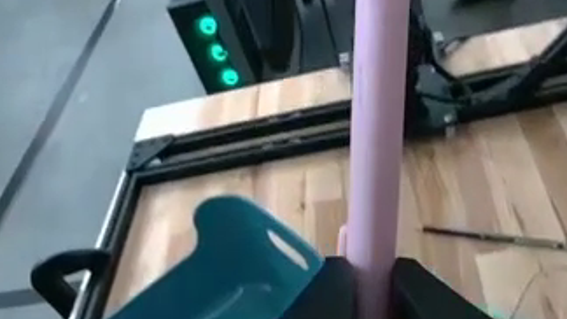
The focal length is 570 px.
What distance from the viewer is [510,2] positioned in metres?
2.484

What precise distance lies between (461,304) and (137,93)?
2961 millimetres

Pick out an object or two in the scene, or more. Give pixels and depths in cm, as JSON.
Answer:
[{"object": "pen", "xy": [378, 132], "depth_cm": 9.3}]

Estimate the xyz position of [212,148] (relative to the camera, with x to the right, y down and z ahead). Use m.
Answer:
(-0.098, -0.015, 0.810)

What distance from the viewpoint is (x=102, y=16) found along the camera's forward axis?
3.835 m

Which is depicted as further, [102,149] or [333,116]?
[102,149]

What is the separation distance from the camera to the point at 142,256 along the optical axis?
69.4cm

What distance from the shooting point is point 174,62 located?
3.069 m

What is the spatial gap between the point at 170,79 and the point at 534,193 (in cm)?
253.7

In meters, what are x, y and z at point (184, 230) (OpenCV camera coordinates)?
(-0.120, 0.088, 0.707)

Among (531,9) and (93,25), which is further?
(93,25)

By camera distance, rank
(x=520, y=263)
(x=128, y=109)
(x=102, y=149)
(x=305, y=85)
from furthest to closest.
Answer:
1. (x=128, y=109)
2. (x=102, y=149)
3. (x=305, y=85)
4. (x=520, y=263)

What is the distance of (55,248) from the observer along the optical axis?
7.334ft

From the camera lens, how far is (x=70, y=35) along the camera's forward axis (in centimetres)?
372.6

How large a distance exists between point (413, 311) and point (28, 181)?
2.802 m

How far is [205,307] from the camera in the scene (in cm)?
58.9

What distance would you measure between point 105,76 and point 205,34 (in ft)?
3.679

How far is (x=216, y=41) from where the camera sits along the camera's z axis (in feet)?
7.497
